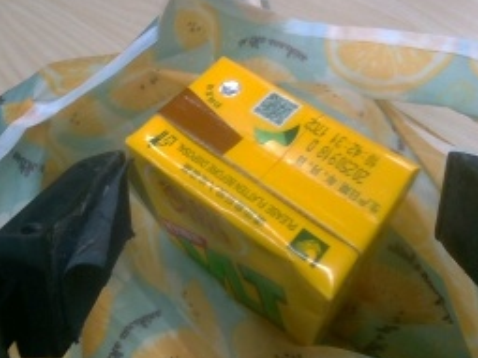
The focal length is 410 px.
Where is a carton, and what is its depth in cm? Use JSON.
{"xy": [252, 201], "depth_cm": 9.4}
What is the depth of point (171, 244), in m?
0.15
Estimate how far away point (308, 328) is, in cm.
10.5
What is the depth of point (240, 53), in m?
0.17
